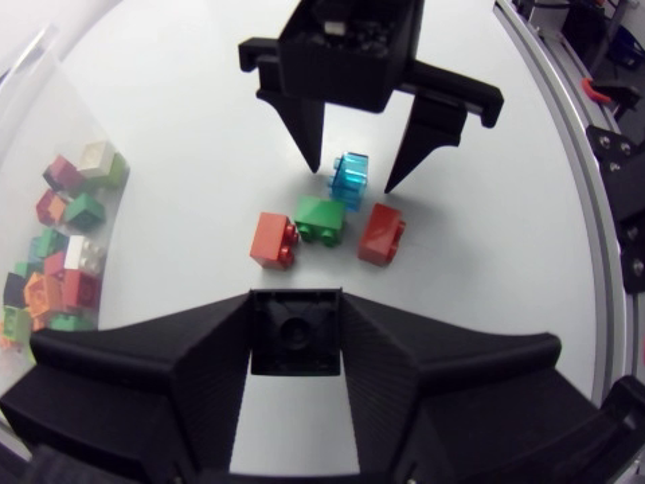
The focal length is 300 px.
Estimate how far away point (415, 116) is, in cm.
15.6
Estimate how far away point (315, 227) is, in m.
0.200
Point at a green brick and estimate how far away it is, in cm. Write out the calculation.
Position in the image: (317, 219)
Endpoints: (294, 217), (342, 225)
Span in the image = sqrt((342 - 294)^2 + (225 - 217)^2) = 49 px
True span ≈ 3.2 cm
Depth = focal length * true span / span in the image = 300 * 3.2 / 49 = 19.6 cm
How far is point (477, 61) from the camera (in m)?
0.275
